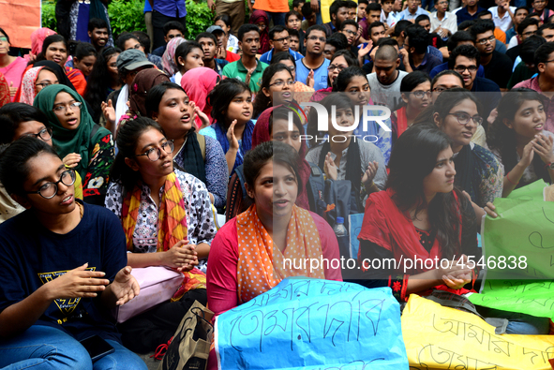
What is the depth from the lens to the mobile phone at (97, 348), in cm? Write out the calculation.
Opposite edges: (91, 358), (113, 347)
True size parallel to the image plane: about 11.1 cm
Apparent size = sqrt((113 - 91)^2 + (358 - 347)^2) = 25 px
Focal length: about 490 px
Depth = focal length * true size / apparent size = 490 * 11.1 / 25 = 217.6 cm
